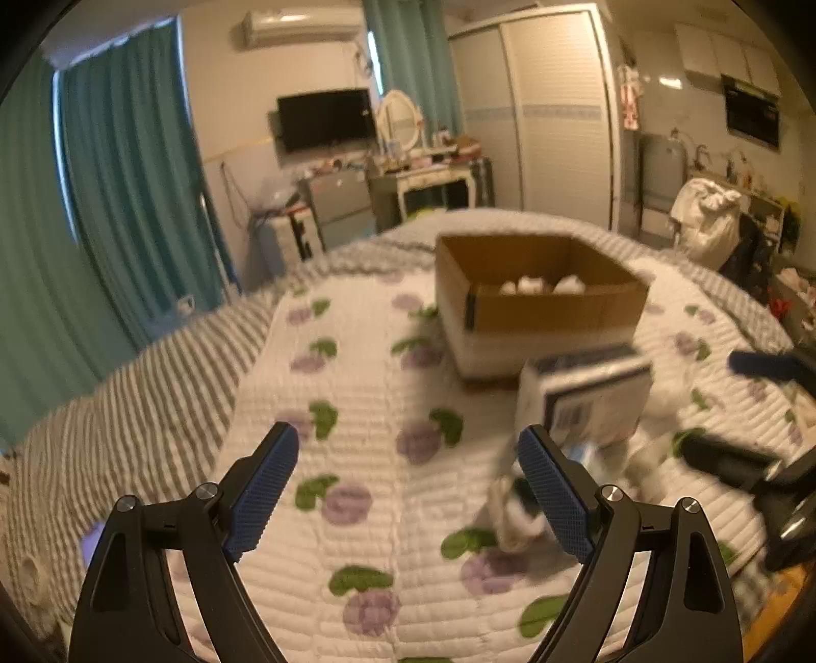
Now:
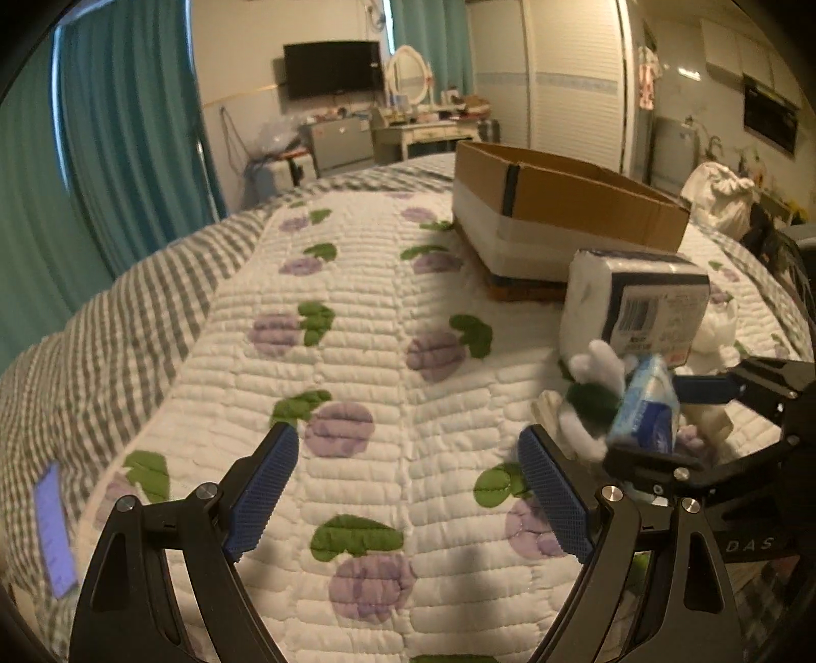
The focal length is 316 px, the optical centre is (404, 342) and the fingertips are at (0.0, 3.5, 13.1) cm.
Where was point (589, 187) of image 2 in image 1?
[540, 299]
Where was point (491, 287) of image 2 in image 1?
[464, 382]
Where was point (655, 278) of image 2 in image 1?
[588, 386]
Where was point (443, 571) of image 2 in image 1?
[418, 601]
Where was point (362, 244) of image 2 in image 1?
[358, 339]
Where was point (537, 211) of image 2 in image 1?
[496, 324]
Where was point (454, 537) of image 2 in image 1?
[426, 578]
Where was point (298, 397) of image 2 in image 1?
[314, 480]
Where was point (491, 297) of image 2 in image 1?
[465, 390]
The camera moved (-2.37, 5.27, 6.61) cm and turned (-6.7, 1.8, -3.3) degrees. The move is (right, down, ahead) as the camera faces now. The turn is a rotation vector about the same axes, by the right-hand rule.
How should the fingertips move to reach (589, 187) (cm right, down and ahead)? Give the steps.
Same point in image 1: (540, 299)
Lens distortion: too large to triangulate
Estimated depth ≈ 18.3 cm
Right of the camera ≈ 13.7 cm
Down from the camera ≈ -11.5 cm
From the fingertips = (right, down, depth) - fingertips = (13.7, -11.5, 18.3) - (0.0, 3.5, 13.1) = (13.7, -15.0, 5.2) cm
Is that point where the fingertips would close? no
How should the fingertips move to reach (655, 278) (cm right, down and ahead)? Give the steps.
Same point in image 1: (588, 386)
Lens distortion: too large to triangulate
Estimated depth ≈ 14.0 cm
Right of the camera ≈ 14.9 cm
Down from the camera ≈ -3.8 cm
From the fingertips = (right, down, depth) - fingertips = (14.9, -3.8, 14.0) - (0.0, 3.5, 13.1) = (14.9, -7.3, 0.9) cm
Is that point where the fingertips would close? no
